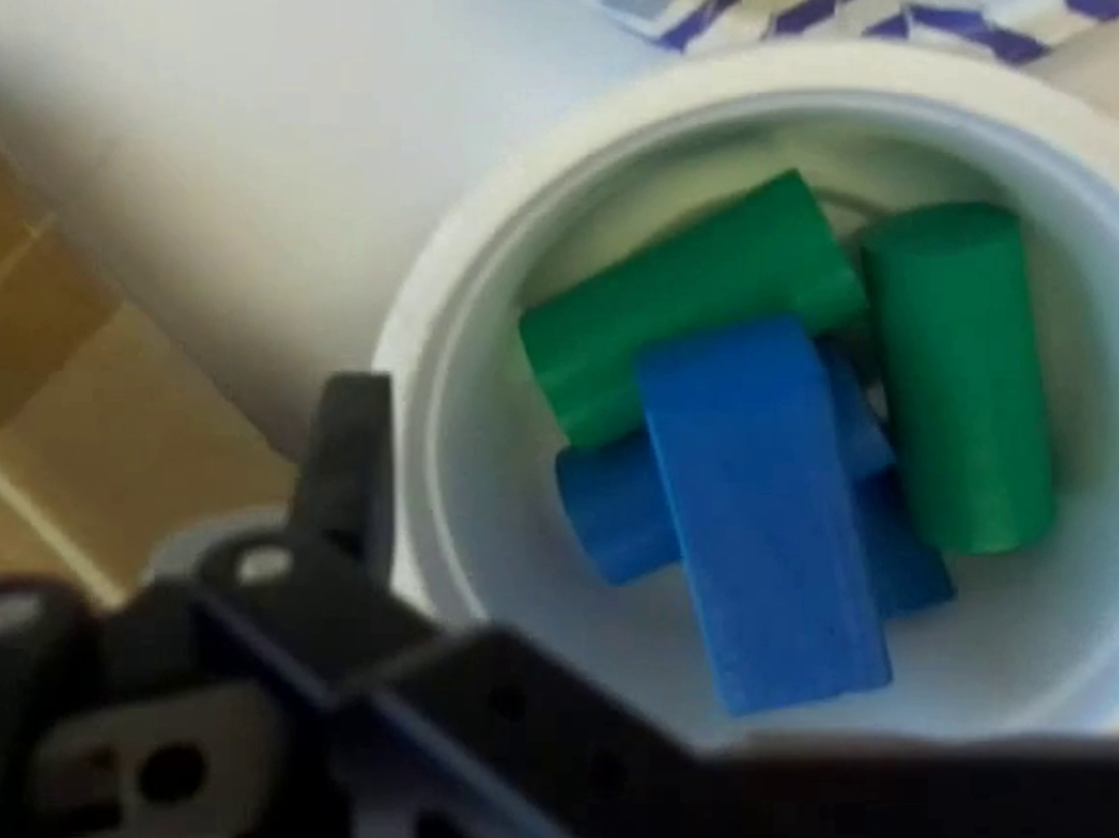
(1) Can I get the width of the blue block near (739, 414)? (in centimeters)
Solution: Around 3.2 centimeters across.
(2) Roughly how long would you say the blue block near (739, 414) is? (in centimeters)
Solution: I'd guess 7.2 centimeters.
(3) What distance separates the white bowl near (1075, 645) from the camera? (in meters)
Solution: It's roughly 0.272 meters from the lens.
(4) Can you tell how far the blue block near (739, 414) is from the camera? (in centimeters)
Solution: Around 25.1 centimeters.
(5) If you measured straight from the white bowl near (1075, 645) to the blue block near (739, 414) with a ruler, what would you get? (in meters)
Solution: They're about 0.085 meters apart.
